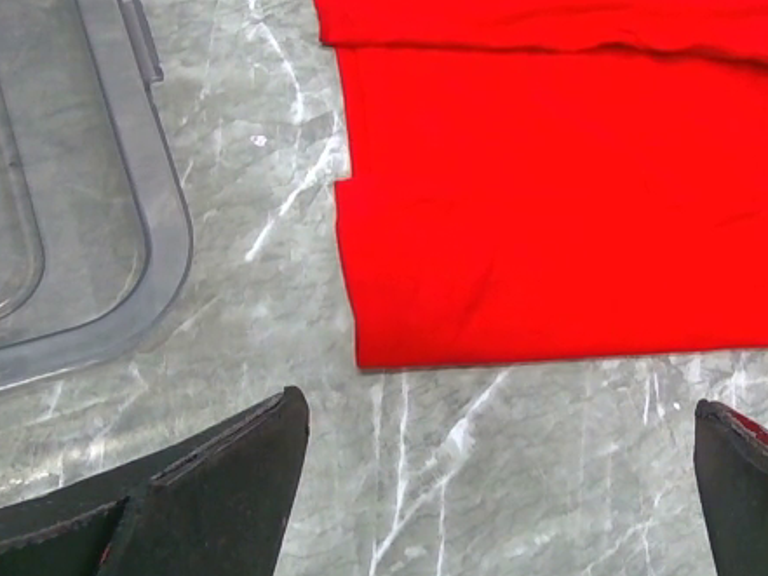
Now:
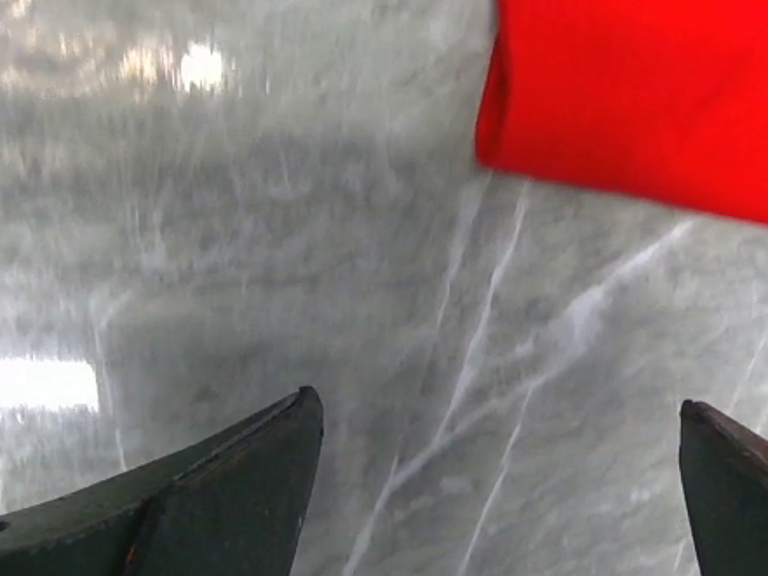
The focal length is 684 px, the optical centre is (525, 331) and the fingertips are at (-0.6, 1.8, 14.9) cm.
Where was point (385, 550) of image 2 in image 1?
out of view
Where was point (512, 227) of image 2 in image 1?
[403, 400]
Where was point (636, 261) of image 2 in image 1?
[481, 400]
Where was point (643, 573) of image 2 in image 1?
out of view
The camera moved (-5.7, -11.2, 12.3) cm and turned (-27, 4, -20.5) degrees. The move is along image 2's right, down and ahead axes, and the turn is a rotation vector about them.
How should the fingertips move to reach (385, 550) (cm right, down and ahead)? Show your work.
Match in image 1: out of view, so can't triangulate
Depth ≈ 17.6 cm
Right of the camera = (x - centre x) × depth / focal length = (385 - 525) × 17.6 / 684 = -3.6 cm
Down from the camera = (y - centre y) × depth / focal length = (550 - 331) × 17.6 / 684 = 5.6 cm
From the fingertips = (right, down, depth) - fingertips = (-3.6, 5.6, 17.6) - (-0.6, 1.8, 14.9) = (-3.0, 3.8, 2.7) cm
Between the fingers? no
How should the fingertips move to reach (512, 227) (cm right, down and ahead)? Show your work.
Match in image 1: (403, 400)
Lens distortion: small
Without the rotation = (403, 400) rotated by (27, -4, 20.5) degrees = (384, 7)
Disparity in y = 7 - 227 = -220 px
Pixels from centre = 7 - 331 = -324 px
Depth = (focal length × move down - pixels from centre × move ahead) / disparity = (684 × (-11.2) - (-324) × 12.3) / (-220) = (-7660.8 - (-3985.2)) / (-220) = -3675.6 / (-220) = 16.7 cm
Right of the camera = (x - centre x) × depth / focal length = (512 - 525) × 16.7 / 684 = -0.3 cm
Down from the camera = (y - centre y) × depth / focal length = (227 - 331) × 16.7 / 684 = -2.5 cm
From the fingertips = (right, down, depth) - fingertips = (-0.3, -2.5, 16.7) - (-0.6, 1.8, 14.9) = (0.3, -4.3, 1.8) cm
Between the fingers? no
